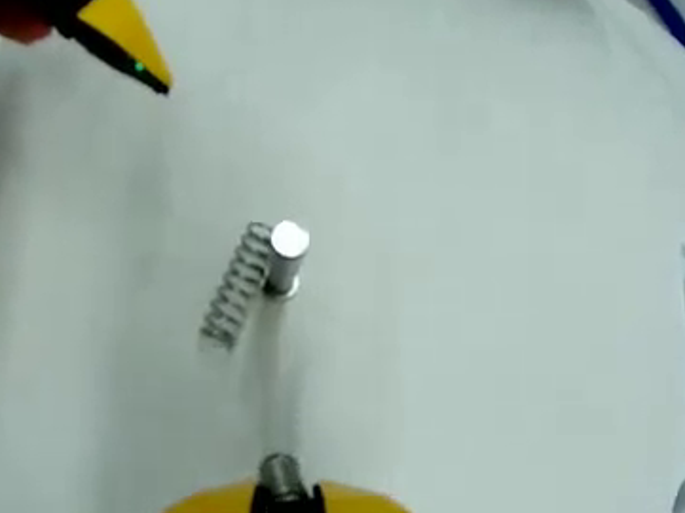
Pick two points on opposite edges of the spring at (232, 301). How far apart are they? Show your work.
True size: about 5.6 cm
Edges: (214, 342), (267, 226)
Size in pixels = sqrt((267 - 214)^2 + (342 - 226)^2) = 128 px
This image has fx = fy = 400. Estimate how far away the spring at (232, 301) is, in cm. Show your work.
Distance = focal length * true size / size in pixels = 400 * 5.6 / 128 = 17.5 cm
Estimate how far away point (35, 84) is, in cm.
18.7
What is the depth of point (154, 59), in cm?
11.5
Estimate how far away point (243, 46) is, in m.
0.203
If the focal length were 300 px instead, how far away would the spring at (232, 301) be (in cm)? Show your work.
Distance = focal length * true size / size in pixels = 300 * 5.6 / 128 = 13.1 cm
